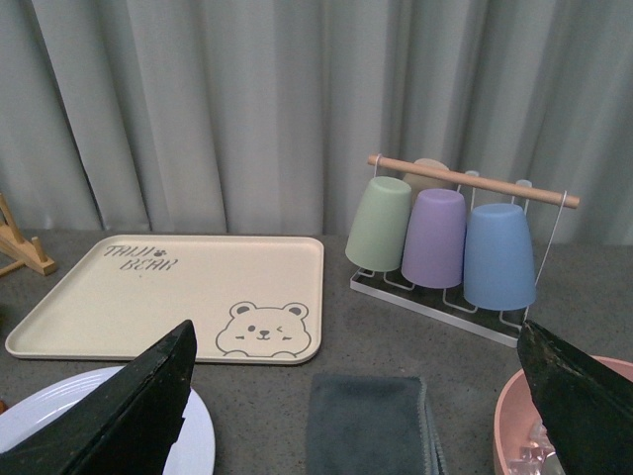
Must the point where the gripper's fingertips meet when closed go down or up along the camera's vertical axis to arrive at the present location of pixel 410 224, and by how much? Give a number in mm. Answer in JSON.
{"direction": "up", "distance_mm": 45}

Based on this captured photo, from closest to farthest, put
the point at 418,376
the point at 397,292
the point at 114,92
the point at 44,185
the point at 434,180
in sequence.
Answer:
the point at 418,376 < the point at 434,180 < the point at 397,292 < the point at 114,92 < the point at 44,185

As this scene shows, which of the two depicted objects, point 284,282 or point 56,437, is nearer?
point 56,437

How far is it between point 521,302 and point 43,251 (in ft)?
2.24

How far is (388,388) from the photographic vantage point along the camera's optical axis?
0.41 m

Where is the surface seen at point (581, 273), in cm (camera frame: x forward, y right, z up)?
(61.8, 41.7, -4.9)

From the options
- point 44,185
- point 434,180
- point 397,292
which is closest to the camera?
point 434,180

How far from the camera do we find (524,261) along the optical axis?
431 mm

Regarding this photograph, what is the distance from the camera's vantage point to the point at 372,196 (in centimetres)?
49.2

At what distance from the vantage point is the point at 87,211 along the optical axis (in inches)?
27.85

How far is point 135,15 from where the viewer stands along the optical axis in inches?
20.38

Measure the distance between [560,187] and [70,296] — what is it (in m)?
0.80

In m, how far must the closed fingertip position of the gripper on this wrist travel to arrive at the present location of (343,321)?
0.43

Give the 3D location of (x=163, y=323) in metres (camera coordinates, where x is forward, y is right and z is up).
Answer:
(0.518, -0.203, -0.107)

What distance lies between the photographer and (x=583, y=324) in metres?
0.52

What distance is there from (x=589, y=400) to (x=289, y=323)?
0.45 meters

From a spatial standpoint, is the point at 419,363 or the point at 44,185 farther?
the point at 44,185

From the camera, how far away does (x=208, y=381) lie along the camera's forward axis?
17.24 inches

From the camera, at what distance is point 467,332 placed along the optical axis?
504 millimetres

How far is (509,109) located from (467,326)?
345mm

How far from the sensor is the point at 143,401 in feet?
0.24

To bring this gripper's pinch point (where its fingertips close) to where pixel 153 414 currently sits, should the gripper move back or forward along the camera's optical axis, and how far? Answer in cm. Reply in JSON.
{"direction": "back", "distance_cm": 2.2}

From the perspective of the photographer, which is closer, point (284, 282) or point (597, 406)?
point (597, 406)

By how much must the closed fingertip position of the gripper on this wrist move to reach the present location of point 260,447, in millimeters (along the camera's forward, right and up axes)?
(270, -61, -172)

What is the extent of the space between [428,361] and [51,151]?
0.66m

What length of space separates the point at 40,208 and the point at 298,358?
0.58 m

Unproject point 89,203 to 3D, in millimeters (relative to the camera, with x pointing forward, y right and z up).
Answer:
(700, -408, 70)
